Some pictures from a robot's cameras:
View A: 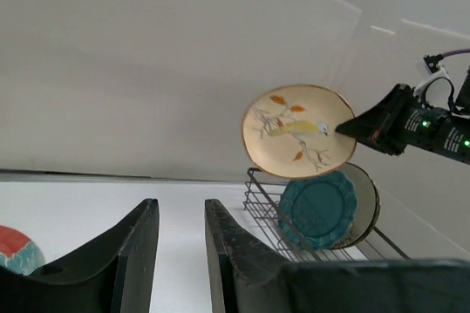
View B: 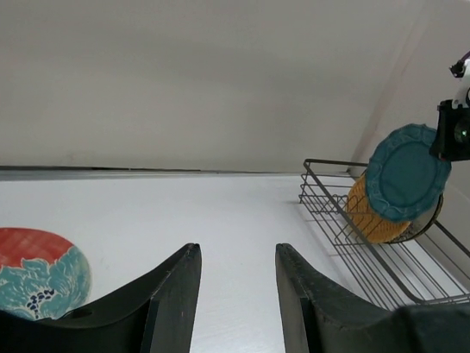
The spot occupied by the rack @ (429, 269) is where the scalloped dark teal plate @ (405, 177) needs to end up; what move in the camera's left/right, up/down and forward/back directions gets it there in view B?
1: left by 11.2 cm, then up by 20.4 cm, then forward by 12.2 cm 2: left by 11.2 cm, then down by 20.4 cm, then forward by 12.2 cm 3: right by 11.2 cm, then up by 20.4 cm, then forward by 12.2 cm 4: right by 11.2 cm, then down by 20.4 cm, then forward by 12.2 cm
4
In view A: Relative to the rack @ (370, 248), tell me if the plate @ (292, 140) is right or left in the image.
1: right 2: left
2
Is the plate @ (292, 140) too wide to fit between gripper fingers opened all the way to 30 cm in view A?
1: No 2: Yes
1
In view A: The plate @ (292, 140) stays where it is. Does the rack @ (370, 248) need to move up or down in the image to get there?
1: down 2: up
2
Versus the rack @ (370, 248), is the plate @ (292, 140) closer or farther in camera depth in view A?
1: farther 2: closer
2
